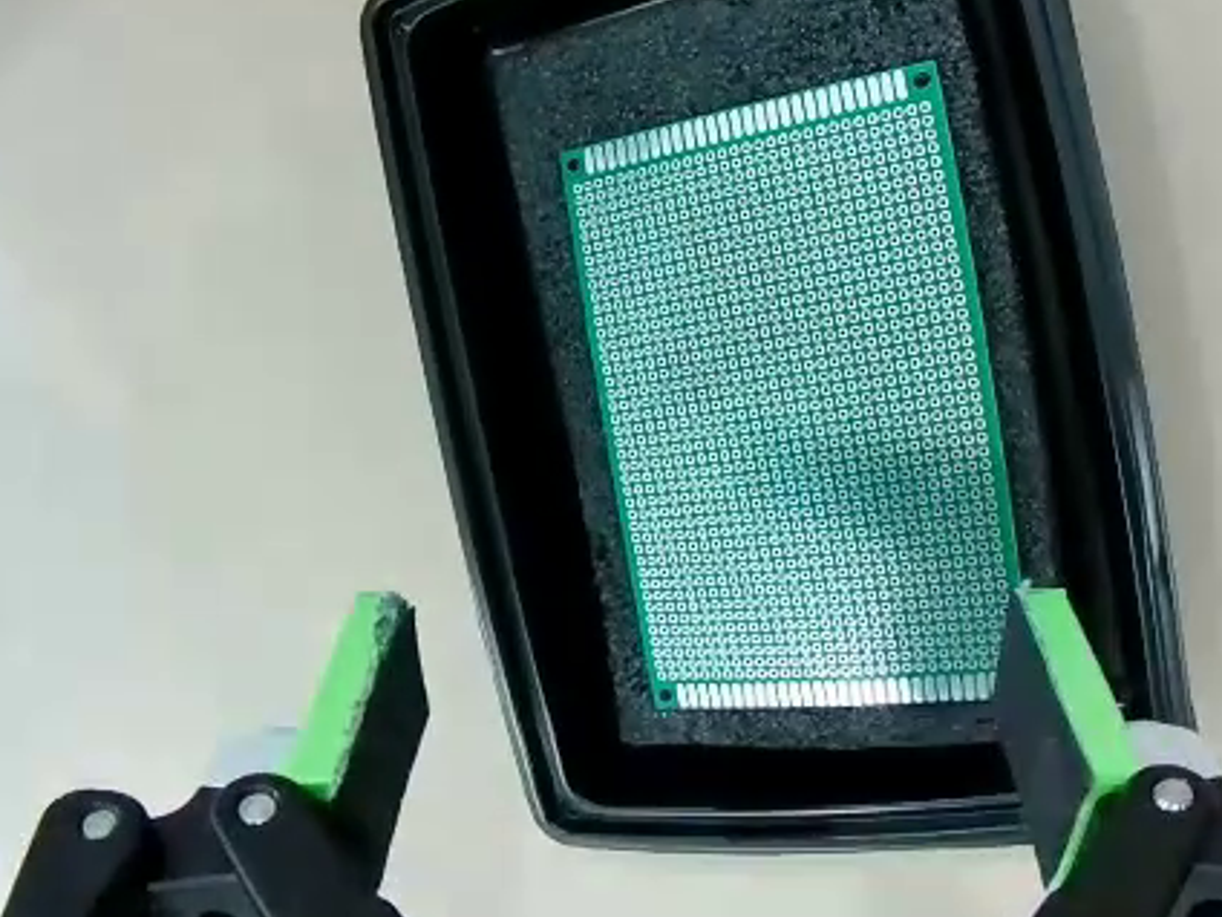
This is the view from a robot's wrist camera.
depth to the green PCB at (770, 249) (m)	0.198
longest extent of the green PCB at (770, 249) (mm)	120
